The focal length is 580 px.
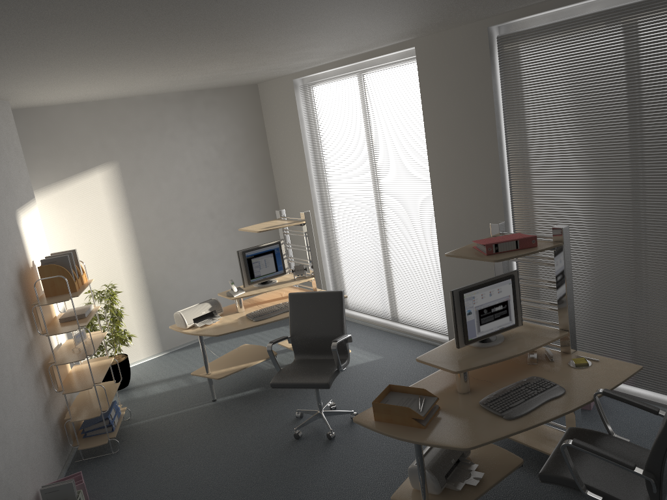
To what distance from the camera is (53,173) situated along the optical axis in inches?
238

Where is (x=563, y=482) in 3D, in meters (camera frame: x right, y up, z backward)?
(1.13, -1.14, -2.84)

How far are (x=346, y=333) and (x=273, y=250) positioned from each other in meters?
1.48

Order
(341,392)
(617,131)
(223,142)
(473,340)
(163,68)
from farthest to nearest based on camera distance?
(223,142), (341,392), (163,68), (617,131), (473,340)

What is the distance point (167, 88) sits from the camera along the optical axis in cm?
608

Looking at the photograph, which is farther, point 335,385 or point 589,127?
point 335,385

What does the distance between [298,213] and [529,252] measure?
4329 mm

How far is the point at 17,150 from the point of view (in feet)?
16.5

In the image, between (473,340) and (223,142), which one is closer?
(473,340)

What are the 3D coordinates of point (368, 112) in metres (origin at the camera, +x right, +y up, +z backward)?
(0.37, 1.42, -5.97)

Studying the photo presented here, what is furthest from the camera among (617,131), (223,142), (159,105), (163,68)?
(223,142)

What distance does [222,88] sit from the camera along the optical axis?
280 inches

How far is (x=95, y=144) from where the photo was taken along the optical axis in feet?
20.6

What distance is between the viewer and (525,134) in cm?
461

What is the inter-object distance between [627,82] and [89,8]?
3358mm

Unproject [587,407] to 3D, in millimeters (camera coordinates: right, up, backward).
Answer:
(1923, -1194, -4366)

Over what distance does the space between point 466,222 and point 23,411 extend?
12.7 ft

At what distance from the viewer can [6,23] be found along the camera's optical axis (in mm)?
2343

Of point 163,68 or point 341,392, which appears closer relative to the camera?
point 163,68

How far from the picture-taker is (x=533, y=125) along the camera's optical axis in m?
4.54

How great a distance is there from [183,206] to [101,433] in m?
2.92

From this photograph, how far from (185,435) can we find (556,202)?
3.62 metres

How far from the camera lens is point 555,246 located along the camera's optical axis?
3.50 m
